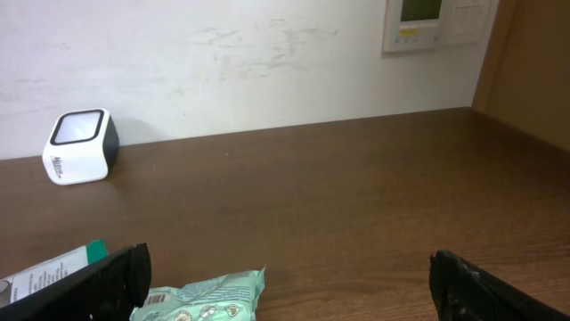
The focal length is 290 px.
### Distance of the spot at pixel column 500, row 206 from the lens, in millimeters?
373 millimeters.

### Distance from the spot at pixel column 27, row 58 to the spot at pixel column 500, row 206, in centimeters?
77.8 centimeters.

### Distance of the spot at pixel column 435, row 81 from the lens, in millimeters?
644 millimeters.

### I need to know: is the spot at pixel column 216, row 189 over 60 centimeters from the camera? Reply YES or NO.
NO.

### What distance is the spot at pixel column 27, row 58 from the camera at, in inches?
19.7 inches.

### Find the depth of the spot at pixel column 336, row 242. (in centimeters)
33.1 centimeters.

